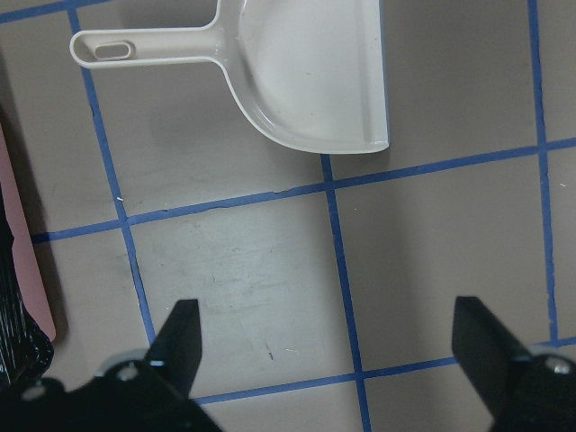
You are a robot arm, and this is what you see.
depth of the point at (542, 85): 46.4 cm
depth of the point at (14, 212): 44.5 cm
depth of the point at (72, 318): 48.2 cm
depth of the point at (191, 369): 12.5 cm
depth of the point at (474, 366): 12.3 cm
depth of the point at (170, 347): 11.0 cm
